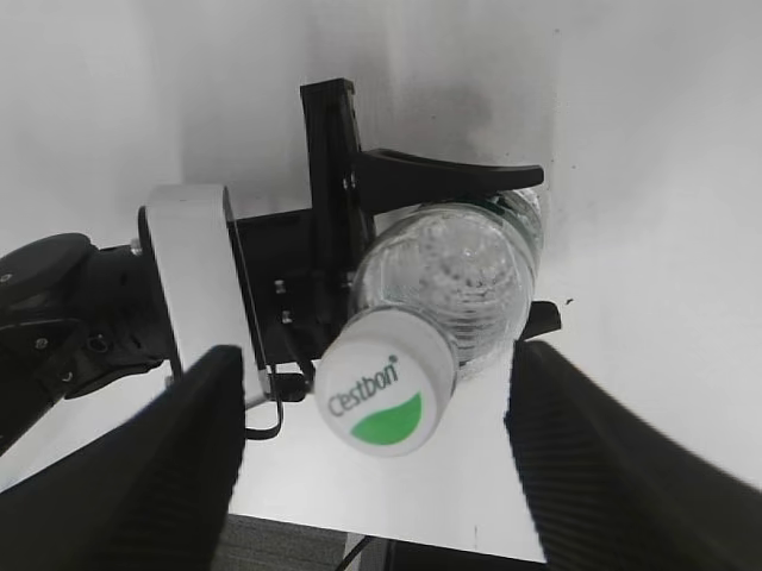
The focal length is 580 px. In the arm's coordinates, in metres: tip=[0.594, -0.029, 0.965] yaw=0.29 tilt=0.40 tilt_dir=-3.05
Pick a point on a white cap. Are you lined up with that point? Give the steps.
White cap: at (385, 380)
Going straight down, the gripper lands at: (397, 359)
Gap right in the picture ≈ -0.002 m
Gap up in the picture ≈ -0.006 m
Picture right, in the arm's axes = (cos(yaw), sin(yaw)) = (cos(0.29), sin(0.29)) = (0.958, 0.286)
Picture up, in the arm's axes = (-sin(yaw), cos(yaw)) = (-0.286, 0.958)
Move = gap right * picture right + gap up * picture up = -0.002 * (0.958, 0.286) + (-0.006) * (-0.286, 0.958) = (0.000, -0.006) m
New position = tip + move = (0.594, -0.029) + (0.000, -0.006) = (0.594, -0.035) m
Length of the move = sqrt(0.000^2 + (-0.006)^2) = 0.006 m
Lined up (within 0.02 m)? 0.006 < 0.02, so yes
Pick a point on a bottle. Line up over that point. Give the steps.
Bottle: at (443, 288)
Going straight down, the gripper lands at: (397, 359)
Gap right in the picture ≈ -0.004 m
Gap up in the picture ≈ -0.005 m (measured parallel to the ground, though from here the point appears above the landing spot)
Picture right, in the arm's axes = (cos(yaw), sin(yaw)) = (cos(0.29), sin(0.29)) = (0.958, 0.286)
Picture up, in the arm's axes = (-sin(yaw), cos(yaw)) = (-0.286, 0.958)
Move = gap right * picture right + gap up * picture up = -0.004 * (0.958, 0.286) + (-0.005) * (-0.286, 0.958) = (-0.002, -0.006) m
New position = tip + move = (0.594, -0.029) + (-0.002, -0.006) = (0.592, -0.035) m
Length of the move = sqrt((-0.002)^2 + (-0.006)^2) = 0.006 m
Lined up before the move (within 0.02 m)? 0.006 < 0.02, so yes
